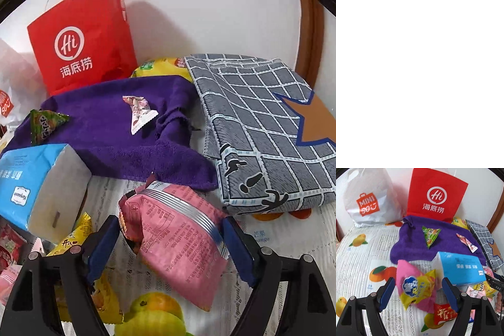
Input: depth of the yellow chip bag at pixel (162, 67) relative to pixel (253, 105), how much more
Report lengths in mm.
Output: 92 millimetres
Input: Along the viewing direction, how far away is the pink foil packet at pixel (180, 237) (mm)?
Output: 85 millimetres
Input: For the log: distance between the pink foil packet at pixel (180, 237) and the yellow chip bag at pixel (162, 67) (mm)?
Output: 318 millimetres
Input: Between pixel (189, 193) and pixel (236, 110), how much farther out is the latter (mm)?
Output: 57 millimetres
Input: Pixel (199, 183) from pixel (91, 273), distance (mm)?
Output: 115 millimetres
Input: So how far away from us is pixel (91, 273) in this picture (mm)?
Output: 58 millimetres
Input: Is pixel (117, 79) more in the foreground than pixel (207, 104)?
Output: no
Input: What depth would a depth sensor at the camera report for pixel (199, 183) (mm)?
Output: 145 millimetres
